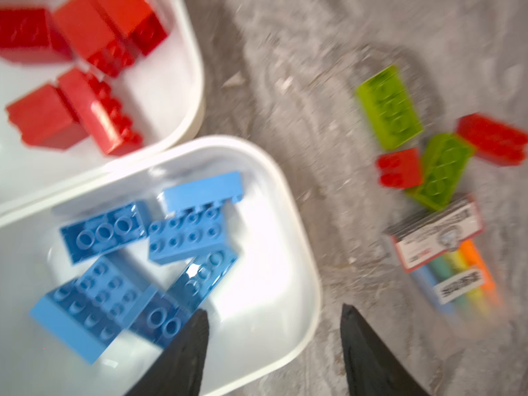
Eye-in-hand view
### If the camera swivels sideways, in which direction, left or right, does the lime green plastic brick seen at (382, 94) get centred before it is lost?
right

### If x runs from the photo's left edge rightward, is the blue brick seen at (115, 227)'s x minus the lime green plastic brick seen at (382, 94)'s x negative?
yes

